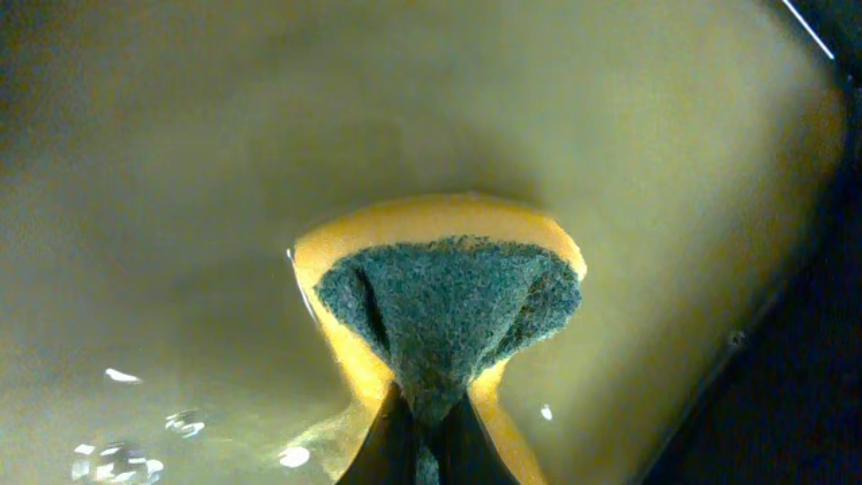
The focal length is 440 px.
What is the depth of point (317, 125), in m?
0.086
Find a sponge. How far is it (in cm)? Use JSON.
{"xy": [441, 275], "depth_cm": 8.6}
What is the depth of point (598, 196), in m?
0.103
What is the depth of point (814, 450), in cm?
9.3
